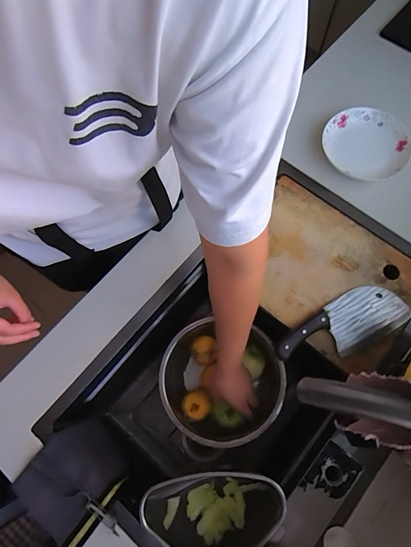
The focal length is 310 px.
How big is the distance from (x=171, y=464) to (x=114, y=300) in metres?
0.373

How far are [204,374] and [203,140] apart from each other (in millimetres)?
527

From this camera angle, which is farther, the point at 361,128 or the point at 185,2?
the point at 361,128

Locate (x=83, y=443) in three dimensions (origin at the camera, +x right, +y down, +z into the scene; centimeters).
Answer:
(-20.4, 28.6, 51.3)

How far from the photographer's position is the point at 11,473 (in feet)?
1.564

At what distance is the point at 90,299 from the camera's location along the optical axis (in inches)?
24.15

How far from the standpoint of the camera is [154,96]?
20.5cm

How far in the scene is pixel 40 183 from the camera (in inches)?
11.38

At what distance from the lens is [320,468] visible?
1.531 ft

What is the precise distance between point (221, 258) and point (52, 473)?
0.426m

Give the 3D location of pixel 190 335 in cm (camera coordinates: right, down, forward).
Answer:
(-3.2, 14.2, 69.7)

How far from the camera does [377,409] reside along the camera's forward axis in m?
0.215

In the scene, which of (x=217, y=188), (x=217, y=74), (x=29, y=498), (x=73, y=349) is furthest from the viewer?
(x=73, y=349)

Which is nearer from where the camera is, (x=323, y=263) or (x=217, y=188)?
(x=217, y=188)

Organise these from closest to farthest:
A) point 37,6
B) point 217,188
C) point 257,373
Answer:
1. point 37,6
2. point 217,188
3. point 257,373

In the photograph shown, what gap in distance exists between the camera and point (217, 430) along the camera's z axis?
0.616 metres

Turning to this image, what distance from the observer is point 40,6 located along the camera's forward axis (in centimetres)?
16.0

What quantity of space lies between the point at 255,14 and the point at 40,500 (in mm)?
621

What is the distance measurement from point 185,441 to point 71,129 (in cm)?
67.8

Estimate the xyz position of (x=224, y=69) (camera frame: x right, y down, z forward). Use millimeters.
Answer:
(12, -121, 192)

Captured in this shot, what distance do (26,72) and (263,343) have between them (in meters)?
0.594

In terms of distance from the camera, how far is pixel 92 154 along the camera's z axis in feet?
0.830

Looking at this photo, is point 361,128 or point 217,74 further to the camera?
point 361,128
